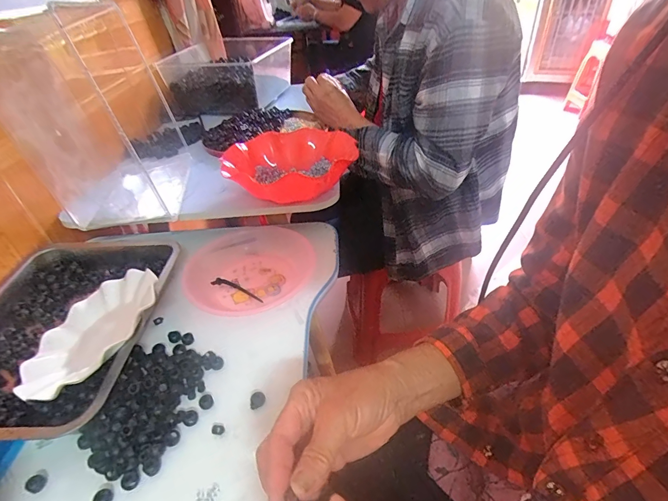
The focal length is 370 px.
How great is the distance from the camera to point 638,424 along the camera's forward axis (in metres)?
0.208

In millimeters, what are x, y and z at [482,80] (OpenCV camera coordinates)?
(243, -277, 601)

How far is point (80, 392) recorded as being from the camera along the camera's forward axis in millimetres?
409

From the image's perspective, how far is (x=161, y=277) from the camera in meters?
0.528

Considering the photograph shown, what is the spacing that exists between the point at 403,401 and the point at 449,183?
0.462 meters

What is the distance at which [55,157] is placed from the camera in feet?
1.908

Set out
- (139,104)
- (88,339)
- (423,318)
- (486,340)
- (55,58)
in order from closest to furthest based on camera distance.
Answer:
(486,340)
(88,339)
(55,58)
(139,104)
(423,318)

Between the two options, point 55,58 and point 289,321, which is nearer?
point 289,321

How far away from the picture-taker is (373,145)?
2.387 ft

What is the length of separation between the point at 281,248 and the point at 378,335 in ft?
1.896

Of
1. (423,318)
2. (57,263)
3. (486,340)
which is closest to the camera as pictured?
(486,340)

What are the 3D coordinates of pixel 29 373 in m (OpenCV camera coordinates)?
(-0.363, 0.147, 0.440)

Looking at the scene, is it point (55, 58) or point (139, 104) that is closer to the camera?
point (55, 58)

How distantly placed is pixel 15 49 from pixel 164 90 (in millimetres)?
507

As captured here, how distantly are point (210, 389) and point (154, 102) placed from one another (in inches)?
35.27

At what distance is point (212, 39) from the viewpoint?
1.360 m

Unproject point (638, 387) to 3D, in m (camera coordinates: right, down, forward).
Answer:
(0.170, 0.076, 0.205)

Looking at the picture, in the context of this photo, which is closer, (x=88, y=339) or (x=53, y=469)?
(x=53, y=469)

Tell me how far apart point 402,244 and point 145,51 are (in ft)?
3.163

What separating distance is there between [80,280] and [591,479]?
671 millimetres

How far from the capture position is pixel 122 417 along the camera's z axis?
0.383 m

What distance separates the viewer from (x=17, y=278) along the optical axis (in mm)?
543

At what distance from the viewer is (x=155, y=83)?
98.0 cm
